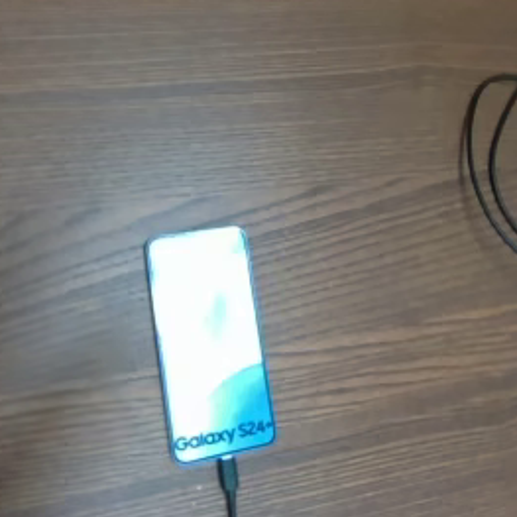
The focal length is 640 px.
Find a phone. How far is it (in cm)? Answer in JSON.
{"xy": [217, 384], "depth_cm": 46.0}
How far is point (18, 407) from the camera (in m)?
0.424
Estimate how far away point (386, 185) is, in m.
0.550
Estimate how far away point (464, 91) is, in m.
0.600
